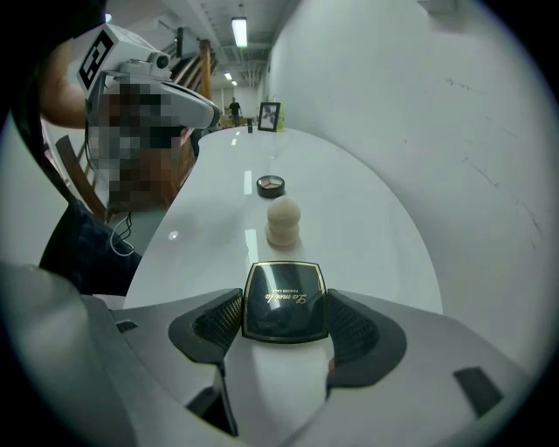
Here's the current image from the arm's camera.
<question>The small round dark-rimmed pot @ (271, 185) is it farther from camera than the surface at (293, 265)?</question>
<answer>Yes.</answer>
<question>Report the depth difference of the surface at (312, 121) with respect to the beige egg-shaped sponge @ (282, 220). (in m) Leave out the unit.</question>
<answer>0.582</answer>
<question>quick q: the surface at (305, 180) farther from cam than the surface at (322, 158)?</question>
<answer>No.</answer>
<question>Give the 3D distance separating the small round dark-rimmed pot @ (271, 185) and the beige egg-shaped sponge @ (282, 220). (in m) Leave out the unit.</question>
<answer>0.111</answer>
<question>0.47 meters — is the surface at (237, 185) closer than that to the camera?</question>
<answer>Yes.</answer>
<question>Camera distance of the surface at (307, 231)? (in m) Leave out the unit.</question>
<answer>0.177</answer>
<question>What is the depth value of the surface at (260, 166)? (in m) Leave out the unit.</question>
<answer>0.304</answer>
